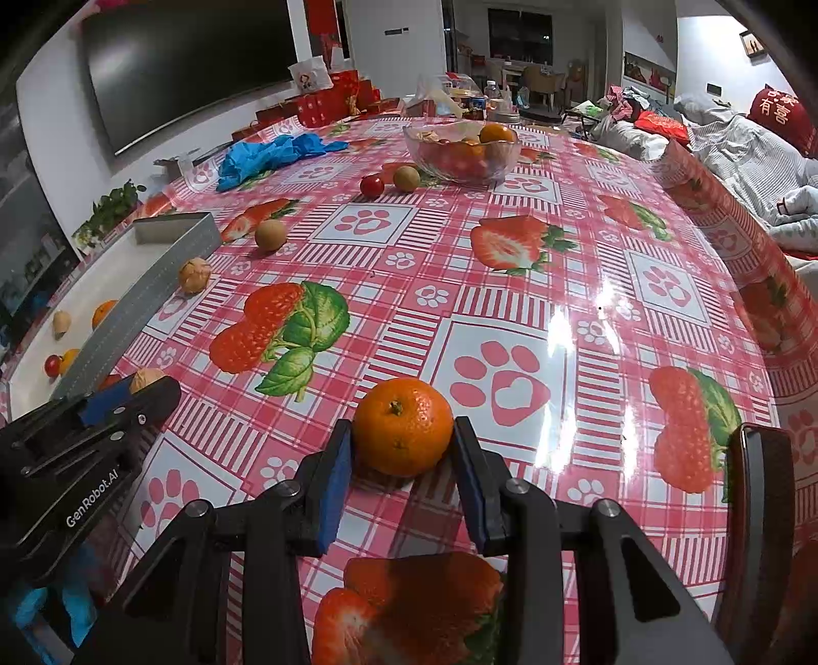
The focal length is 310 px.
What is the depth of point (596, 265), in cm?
19.0
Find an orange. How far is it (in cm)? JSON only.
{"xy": [402, 423], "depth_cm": 10.3}
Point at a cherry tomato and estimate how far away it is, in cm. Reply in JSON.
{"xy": [370, 183], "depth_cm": 26.3}
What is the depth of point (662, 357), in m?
0.138
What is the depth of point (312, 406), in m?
0.142
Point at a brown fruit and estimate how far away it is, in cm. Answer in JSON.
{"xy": [271, 234], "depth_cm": 22.1}
